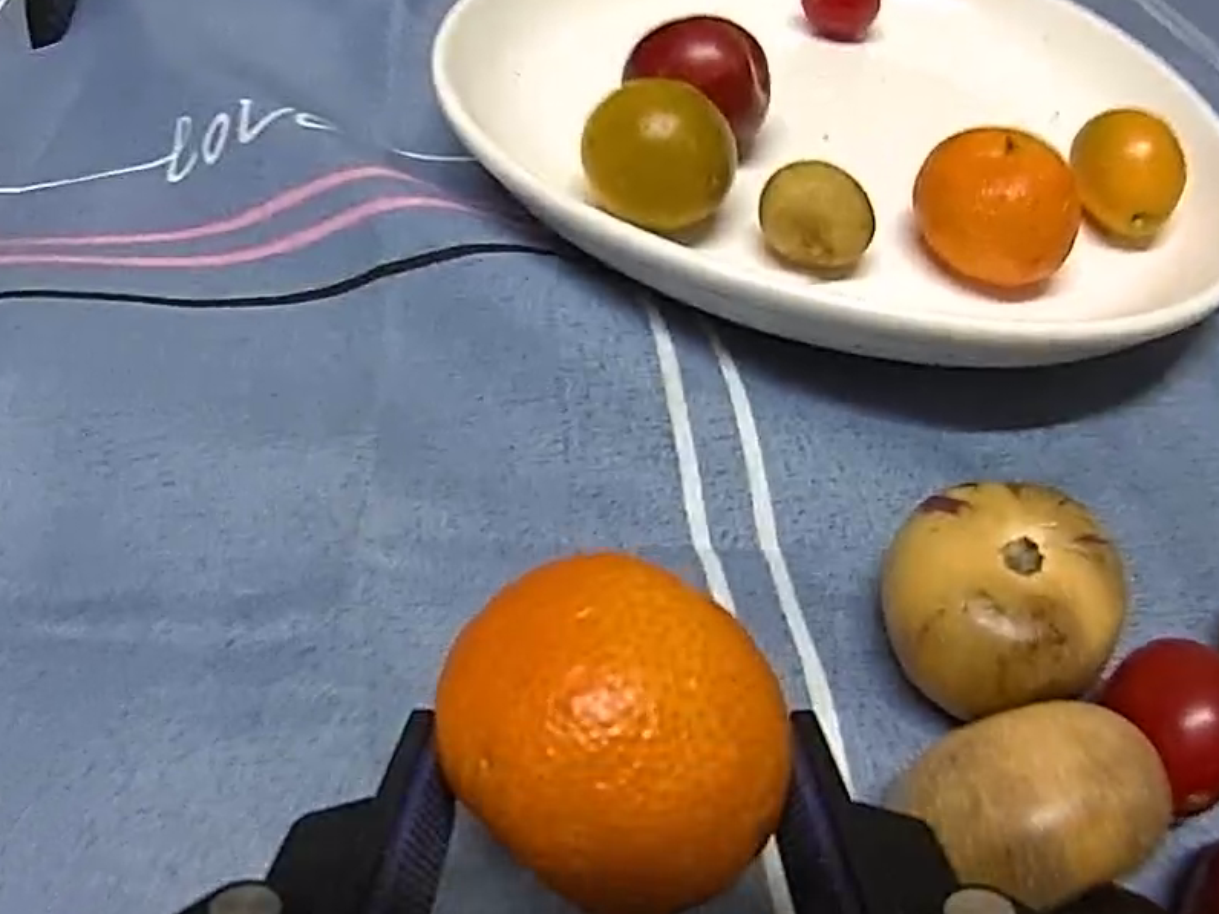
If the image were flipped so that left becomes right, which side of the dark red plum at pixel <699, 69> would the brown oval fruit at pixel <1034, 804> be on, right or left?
Left
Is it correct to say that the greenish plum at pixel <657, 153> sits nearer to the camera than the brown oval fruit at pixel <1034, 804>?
No
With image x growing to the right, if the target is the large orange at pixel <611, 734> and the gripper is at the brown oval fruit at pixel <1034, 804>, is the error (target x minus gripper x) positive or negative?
Negative
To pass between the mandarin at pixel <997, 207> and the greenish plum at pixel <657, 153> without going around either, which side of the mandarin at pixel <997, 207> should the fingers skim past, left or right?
Left
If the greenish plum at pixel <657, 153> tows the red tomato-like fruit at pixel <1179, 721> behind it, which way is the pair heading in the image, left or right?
Left
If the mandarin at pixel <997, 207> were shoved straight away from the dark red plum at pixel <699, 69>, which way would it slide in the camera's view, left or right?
Right
